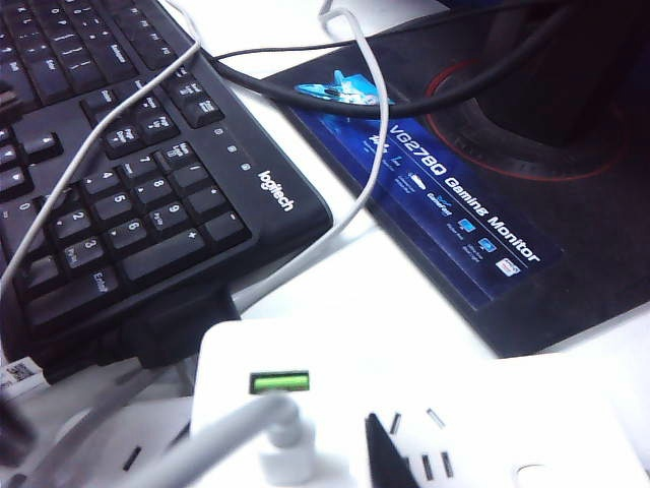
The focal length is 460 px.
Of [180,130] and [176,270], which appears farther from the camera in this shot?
[180,130]

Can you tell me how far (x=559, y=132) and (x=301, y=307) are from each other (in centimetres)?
17.9

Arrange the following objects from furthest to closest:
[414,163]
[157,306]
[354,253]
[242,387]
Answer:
1. [414,163]
2. [354,253]
3. [157,306]
4. [242,387]

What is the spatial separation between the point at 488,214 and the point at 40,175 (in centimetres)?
23.1

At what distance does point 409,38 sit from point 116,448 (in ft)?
1.061

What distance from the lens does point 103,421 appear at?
17.3cm

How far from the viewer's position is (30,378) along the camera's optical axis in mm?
184

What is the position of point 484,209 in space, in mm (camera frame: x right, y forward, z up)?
(82, 245, 17)

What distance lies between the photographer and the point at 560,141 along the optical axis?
27.0 cm

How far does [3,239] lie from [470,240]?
0.221m

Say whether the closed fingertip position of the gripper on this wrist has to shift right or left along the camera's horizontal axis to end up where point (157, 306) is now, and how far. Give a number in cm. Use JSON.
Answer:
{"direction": "left", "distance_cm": 6.3}

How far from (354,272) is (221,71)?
0.578 feet

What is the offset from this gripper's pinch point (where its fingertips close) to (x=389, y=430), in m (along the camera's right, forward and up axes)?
(0.029, 0.060, -0.026)

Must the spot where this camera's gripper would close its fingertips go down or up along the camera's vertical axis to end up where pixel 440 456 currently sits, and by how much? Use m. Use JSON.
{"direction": "down", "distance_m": 0.032}

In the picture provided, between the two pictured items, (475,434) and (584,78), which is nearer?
(475,434)

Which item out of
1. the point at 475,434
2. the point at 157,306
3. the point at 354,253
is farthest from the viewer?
the point at 354,253

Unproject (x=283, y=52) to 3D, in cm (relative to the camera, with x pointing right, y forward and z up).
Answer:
(-3.5, 34.4, 14.1)

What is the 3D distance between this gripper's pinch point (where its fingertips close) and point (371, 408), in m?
0.071

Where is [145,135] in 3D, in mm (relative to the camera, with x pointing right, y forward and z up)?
(-100, 250, 57)

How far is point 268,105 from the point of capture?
0.305 m

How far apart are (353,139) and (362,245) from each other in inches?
2.90

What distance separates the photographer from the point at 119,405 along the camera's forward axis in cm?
18.0

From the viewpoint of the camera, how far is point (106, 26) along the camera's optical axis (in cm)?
31.3

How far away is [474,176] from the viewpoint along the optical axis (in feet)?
0.852

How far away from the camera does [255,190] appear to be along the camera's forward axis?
231mm

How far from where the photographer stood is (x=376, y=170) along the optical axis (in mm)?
247

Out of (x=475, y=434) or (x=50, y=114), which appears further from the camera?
(x=50, y=114)
